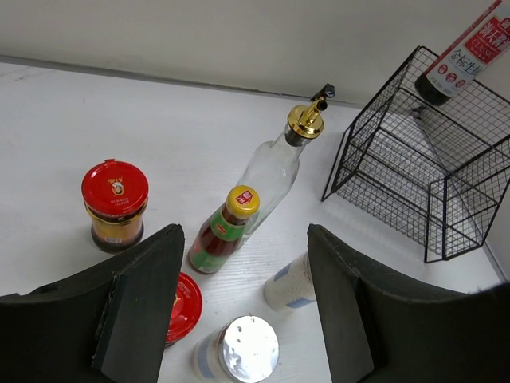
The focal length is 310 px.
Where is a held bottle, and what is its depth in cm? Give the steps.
Location: (470, 52)
Opposite edges: (455, 41), (483, 69)
Size in the image = sqrt((483 - 455)^2 + (69 - 41)^2) = 40 px
Real size ≈ 6.0 cm
Depth = focal length * real size / size in the image = 310 * 6.0 / 40 = 46.5 cm
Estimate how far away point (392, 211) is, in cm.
64.6
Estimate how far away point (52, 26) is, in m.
0.493
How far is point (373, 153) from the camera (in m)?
0.718
